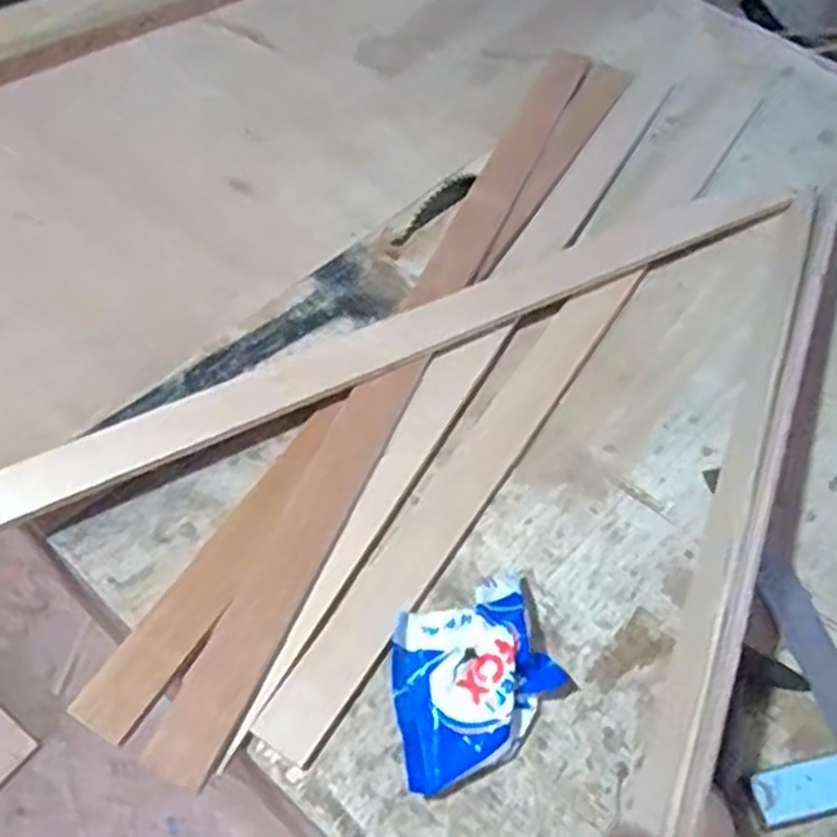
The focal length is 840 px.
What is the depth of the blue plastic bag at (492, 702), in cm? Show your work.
Edges: (405, 774), (576, 686)
Actual size ≈ 15.3 cm
Size in pixels = √((576 - 405)² + (774 - 686)²) = 192 px
Depth = focal length × actual size / size in pixels = 840 × 15.3 / 192 = 66.9 cm
